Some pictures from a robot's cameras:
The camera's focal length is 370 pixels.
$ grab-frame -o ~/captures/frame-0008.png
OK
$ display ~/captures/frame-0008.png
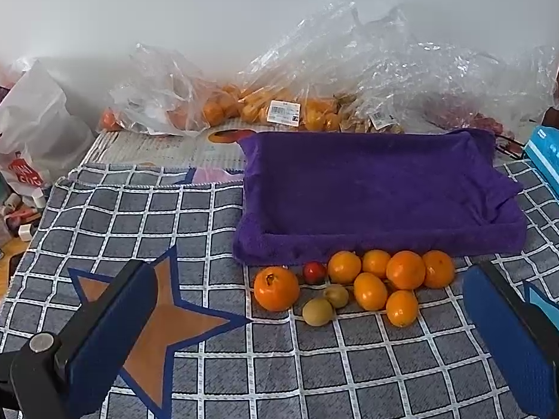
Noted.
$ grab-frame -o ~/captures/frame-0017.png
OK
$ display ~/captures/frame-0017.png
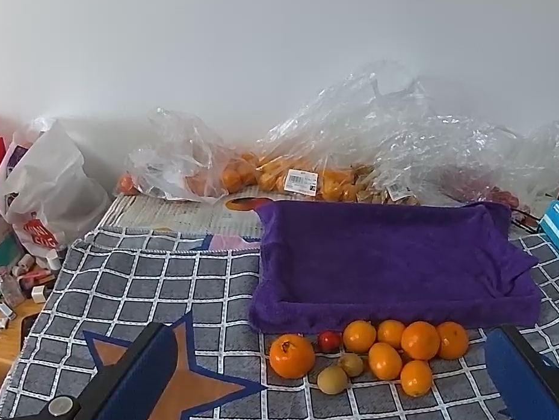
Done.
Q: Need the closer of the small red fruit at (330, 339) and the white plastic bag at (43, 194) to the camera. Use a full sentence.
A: Of the small red fruit at (330, 339) and the white plastic bag at (43, 194), the shallower in depth is the small red fruit.
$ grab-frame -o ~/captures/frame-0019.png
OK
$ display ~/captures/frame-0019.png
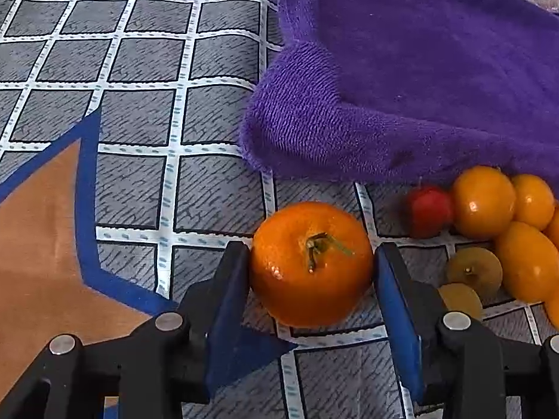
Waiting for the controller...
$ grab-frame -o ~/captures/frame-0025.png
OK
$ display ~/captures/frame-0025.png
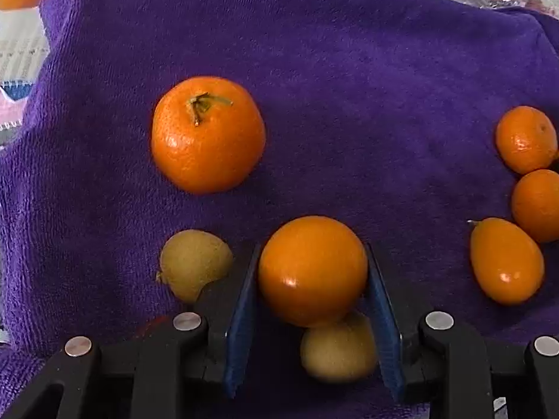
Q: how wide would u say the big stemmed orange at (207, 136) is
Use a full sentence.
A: The big stemmed orange at (207, 136) is approximately 4.0 cm in width.
